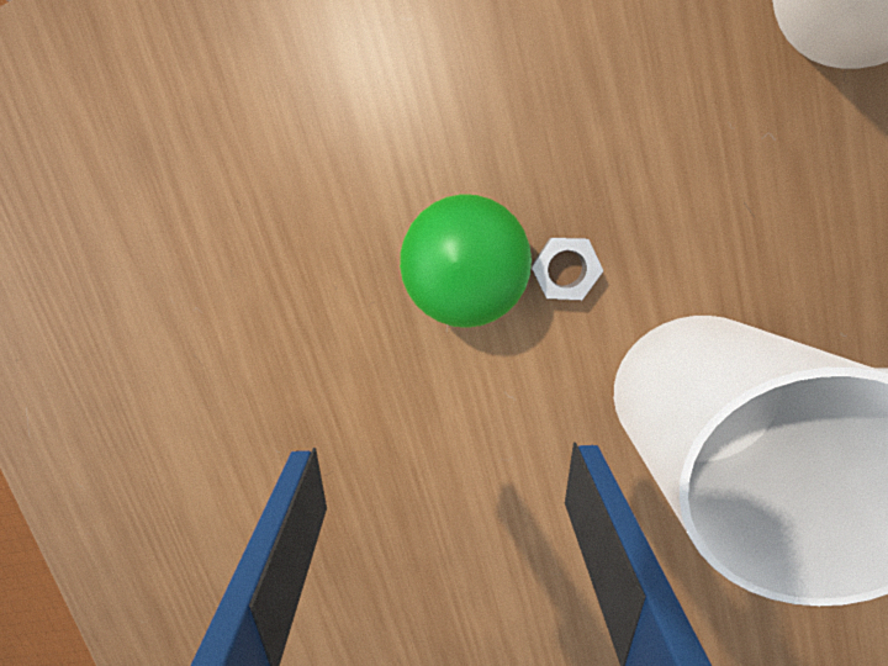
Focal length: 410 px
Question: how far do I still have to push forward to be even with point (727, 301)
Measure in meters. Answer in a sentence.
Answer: Along the tool axis, point (727, 301) sits beyond the tool tip by 0.117 meters.

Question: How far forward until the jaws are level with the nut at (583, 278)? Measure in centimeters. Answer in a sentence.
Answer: The nut at (583, 278) lies ahead of the gripper tips, along the gripper axis, by 11.8 centimeters.

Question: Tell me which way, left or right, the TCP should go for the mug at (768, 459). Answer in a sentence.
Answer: The lateral correction needed for the mug at (768, 459) is to the right.

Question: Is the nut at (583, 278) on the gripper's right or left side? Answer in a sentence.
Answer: In the photo, the nut at (583, 278) is found to the right of the gripper.

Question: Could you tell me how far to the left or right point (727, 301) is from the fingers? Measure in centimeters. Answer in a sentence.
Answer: Compared with the fingertips, point (727, 301) sits off to the side by 15.6 centimeters to the right.

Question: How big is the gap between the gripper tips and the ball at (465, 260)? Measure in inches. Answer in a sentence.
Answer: From the fingertips, the distance to the ball at (465, 260) comes to 3.7 inches.

